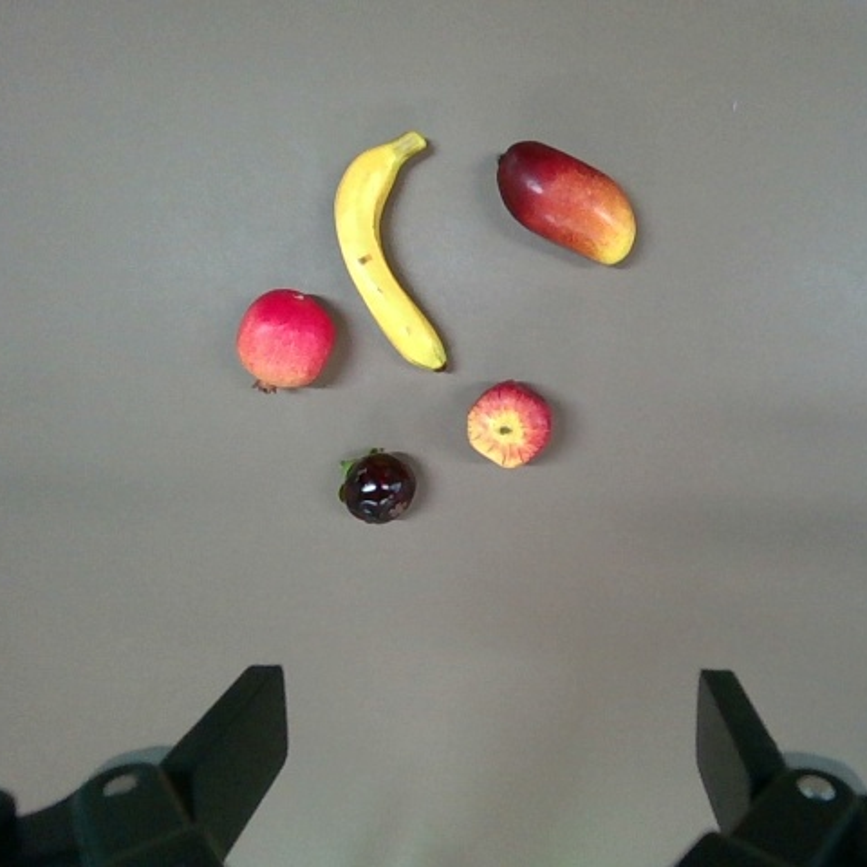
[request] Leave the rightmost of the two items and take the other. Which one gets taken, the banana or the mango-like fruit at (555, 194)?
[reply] The banana
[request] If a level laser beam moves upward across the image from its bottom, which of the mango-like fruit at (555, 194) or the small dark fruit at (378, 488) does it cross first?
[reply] The small dark fruit
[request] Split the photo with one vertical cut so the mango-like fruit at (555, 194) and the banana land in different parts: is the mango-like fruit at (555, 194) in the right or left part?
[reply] Right
